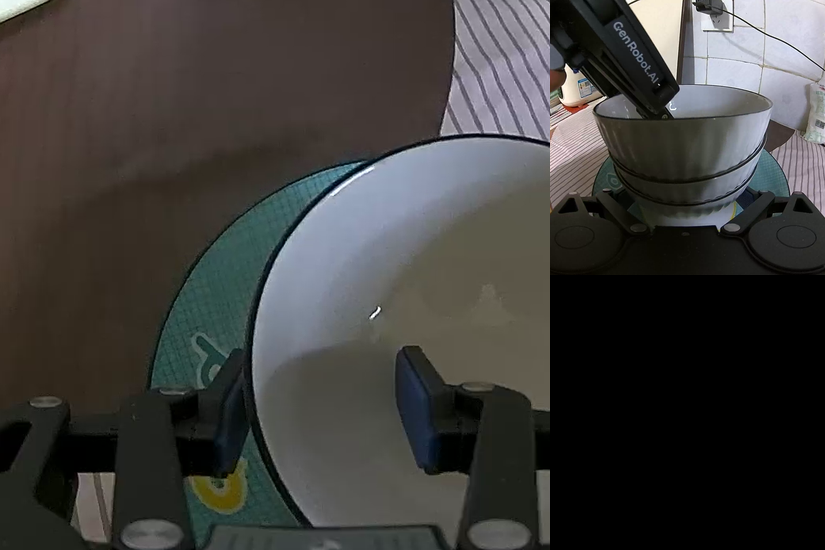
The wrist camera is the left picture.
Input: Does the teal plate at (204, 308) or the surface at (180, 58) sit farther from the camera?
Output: the surface at (180, 58)
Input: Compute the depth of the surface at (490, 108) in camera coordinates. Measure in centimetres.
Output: around 30.9 cm
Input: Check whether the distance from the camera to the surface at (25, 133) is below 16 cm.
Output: no
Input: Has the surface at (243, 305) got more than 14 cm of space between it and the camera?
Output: yes
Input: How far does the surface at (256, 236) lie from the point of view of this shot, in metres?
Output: around 0.214 m
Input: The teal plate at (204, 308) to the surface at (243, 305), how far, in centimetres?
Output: around 1.3 cm
